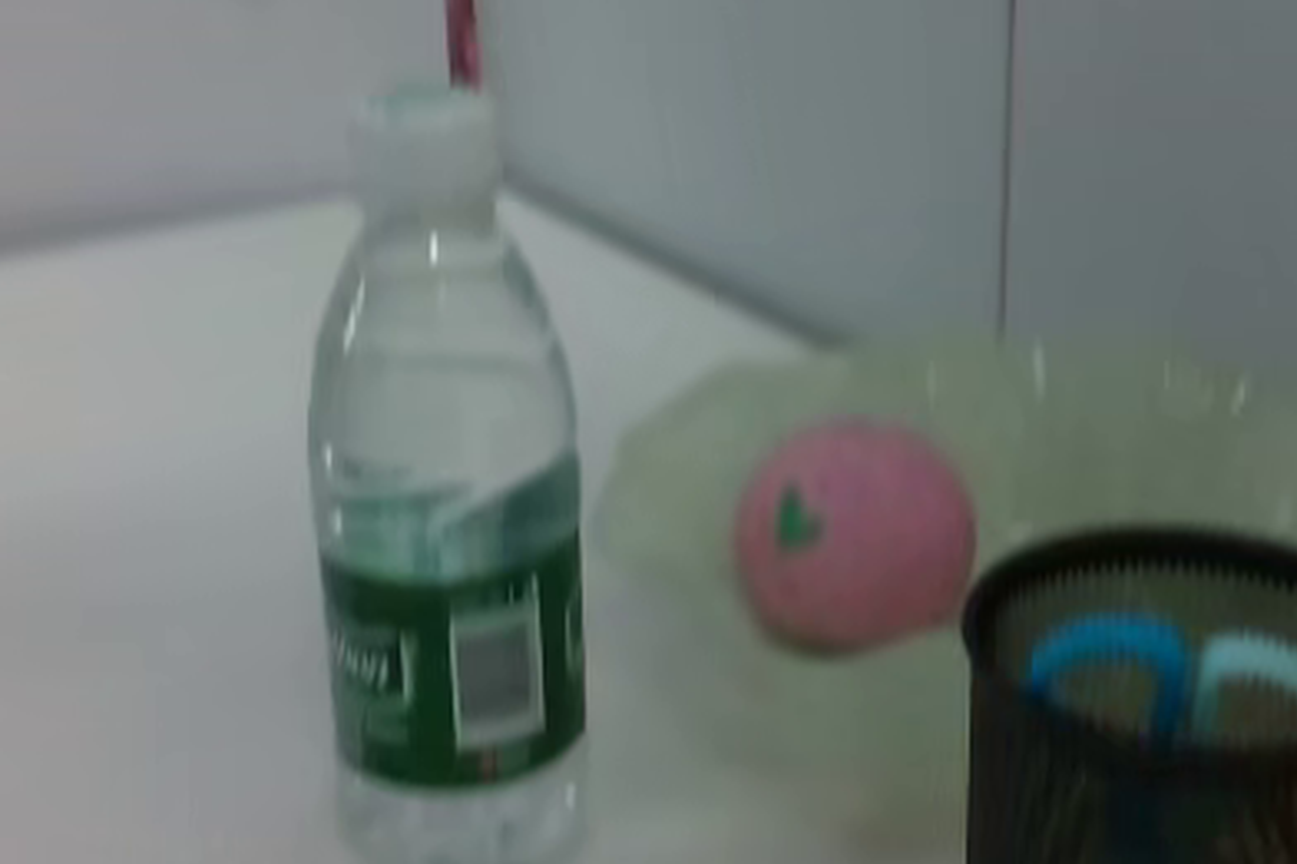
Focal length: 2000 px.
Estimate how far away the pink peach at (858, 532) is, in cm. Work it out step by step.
Real size ≈ 6.7 cm
Edge pixels: (737, 573), (967, 496)
Size in pixels = √((967 - 737)² + (573 - 496)²) = 243 px
Distance from the camera = focal length × real size / size in pixels = 2000 × 6.7 / 243 = 55.1 cm
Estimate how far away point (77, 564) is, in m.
0.62
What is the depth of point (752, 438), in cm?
59.3
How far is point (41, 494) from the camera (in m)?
0.67
